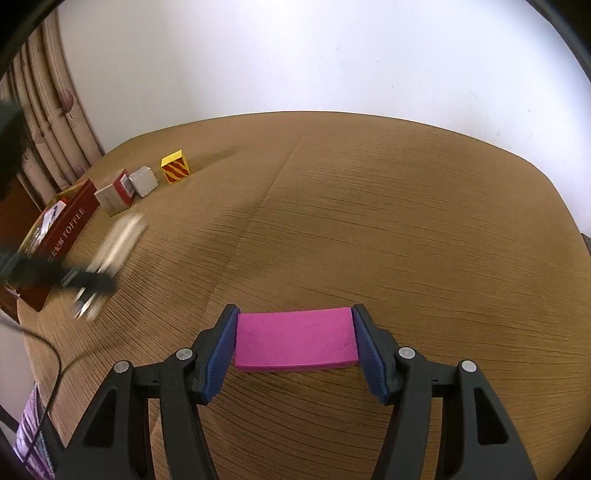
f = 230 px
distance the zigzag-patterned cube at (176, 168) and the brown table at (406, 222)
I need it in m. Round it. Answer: 0.27 m
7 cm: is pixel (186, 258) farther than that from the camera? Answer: yes
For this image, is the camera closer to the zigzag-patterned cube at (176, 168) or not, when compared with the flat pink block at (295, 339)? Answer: no
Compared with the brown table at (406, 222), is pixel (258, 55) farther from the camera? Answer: yes
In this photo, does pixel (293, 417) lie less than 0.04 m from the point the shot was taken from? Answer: no
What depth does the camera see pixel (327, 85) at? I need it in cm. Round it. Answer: 36 cm
